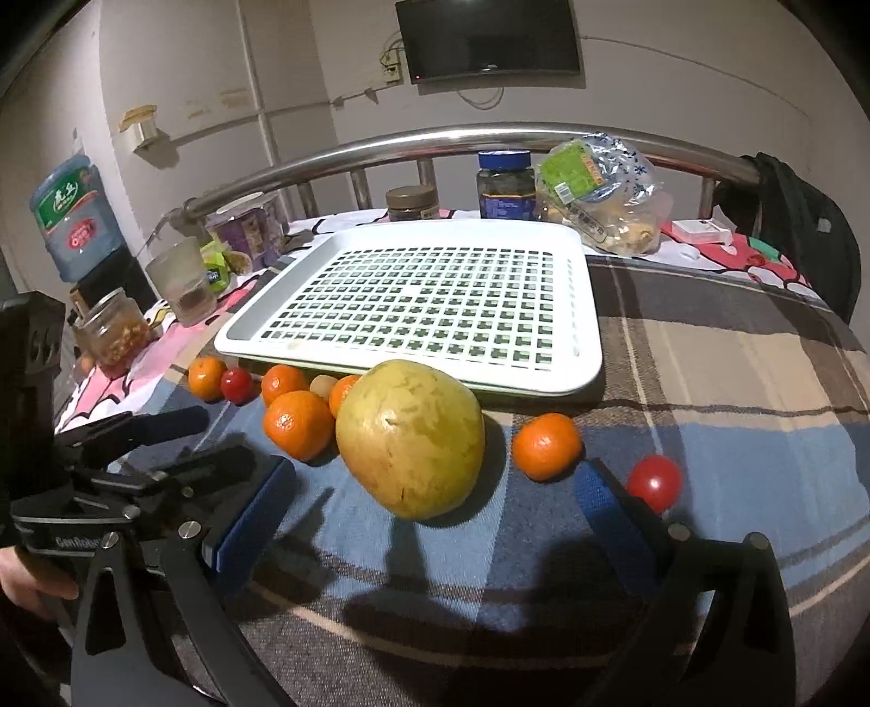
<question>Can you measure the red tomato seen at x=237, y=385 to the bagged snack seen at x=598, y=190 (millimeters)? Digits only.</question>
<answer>424</answer>
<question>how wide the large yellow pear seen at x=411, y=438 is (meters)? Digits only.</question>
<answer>0.072</answer>
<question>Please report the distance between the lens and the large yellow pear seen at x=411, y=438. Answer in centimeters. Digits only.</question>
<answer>13.2</answer>
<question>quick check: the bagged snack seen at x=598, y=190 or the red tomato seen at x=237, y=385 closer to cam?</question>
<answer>red tomato</answer>
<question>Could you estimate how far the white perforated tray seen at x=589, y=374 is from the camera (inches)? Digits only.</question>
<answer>6.8</answer>
